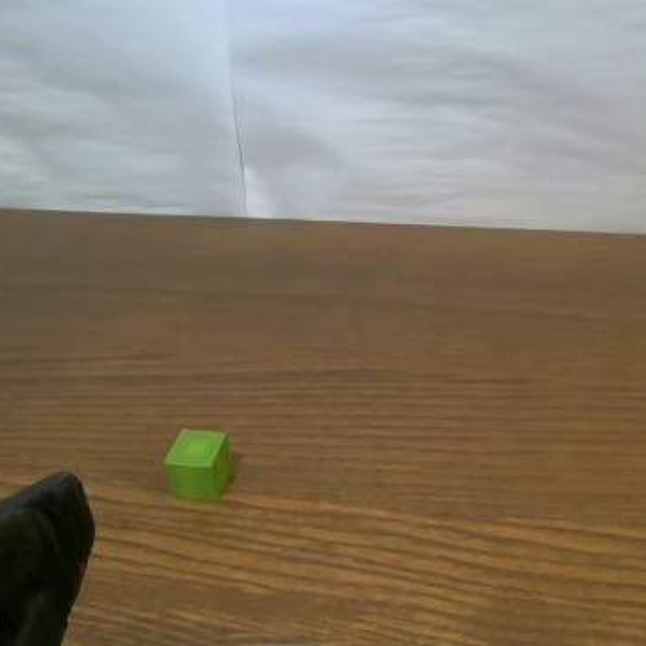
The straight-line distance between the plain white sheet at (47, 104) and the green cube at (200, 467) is 51.7 centimetres.
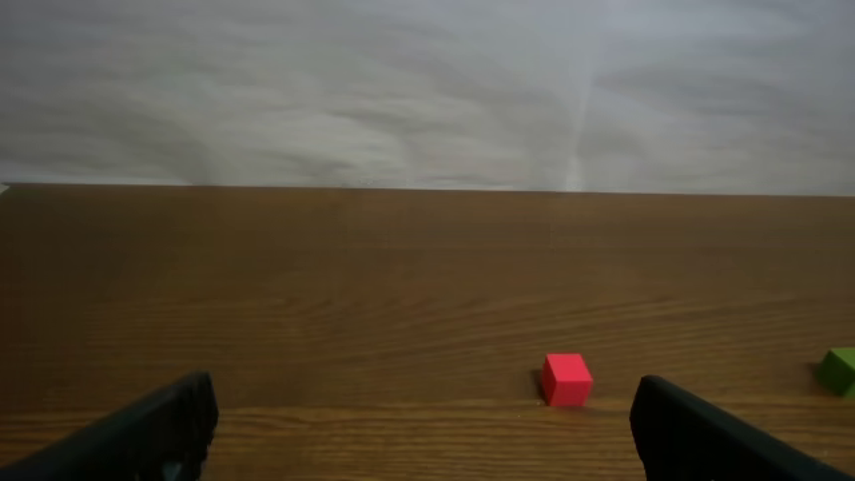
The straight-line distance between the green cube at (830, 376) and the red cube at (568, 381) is 22.1 centimetres.
